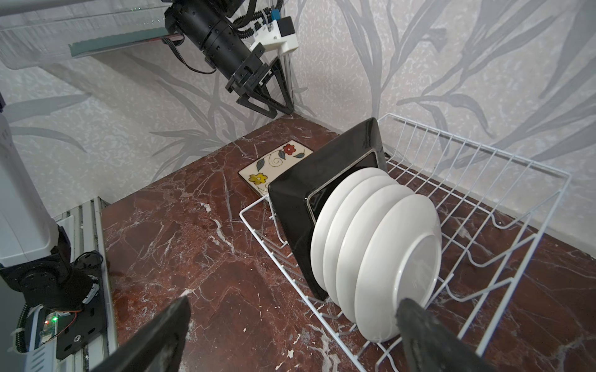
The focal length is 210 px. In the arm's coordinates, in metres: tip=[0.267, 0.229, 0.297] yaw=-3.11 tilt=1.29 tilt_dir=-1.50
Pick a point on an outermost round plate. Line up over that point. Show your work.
Outermost round plate: at (400, 265)
Where the gripper would land: below the picture
Error right in the picture ≈ 0.116 m
Error up in the picture ≈ 0.085 m
Picture right, in the arm's axes = (cos(yaw), sin(yaw)) = (cos(-3.11), sin(-3.11)) = (-1.000, -0.032)
Picture up, in the arm's axes = (-sin(yaw), cos(yaw)) = (0.032, -1.000)
Move = error right × picture right + error up × picture up = 0.116 × (-1.000, -0.032) + 0.085 × (0.032, -1.000) = (-0.113, -0.089) m
New position = tip + move = (0.267, 0.229) + (-0.113, -0.089) = (0.154, 0.140) m
Length of the move = √((-0.113)² + (-0.089)²) = 0.144 m
Lined up before moving (within 0.02 m)? 0.144 ≥ 0.02, so no
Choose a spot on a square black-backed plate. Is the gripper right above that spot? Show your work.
Square black-backed plate: at (301, 190)
Where the gripper would land: below the picture
Error right in the picture ≈ 0.007 m
Error up in the picture ≈ 0.158 m
Picture right, in the arm's axes = (cos(yaw), sin(yaw)) = (cos(-3.11), sin(-3.11)) = (-1.000, -0.032)
Picture up, in the arm's axes = (-sin(yaw), cos(yaw)) = (0.032, -1.000)
Move = error right × picture right + error up × picture up = 0.007 × (-1.000, -0.032) + 0.158 × (0.032, -1.000) = (-0.002, -0.158) m
New position = tip + move = (0.267, 0.229) + (-0.002, -0.158) = (0.265, 0.071) m
Length of the move = √((-0.002)² + (-0.158)²) = 0.158 m
Lined up (within 0.02 m)? 0.158 ≥ 0.02, so no
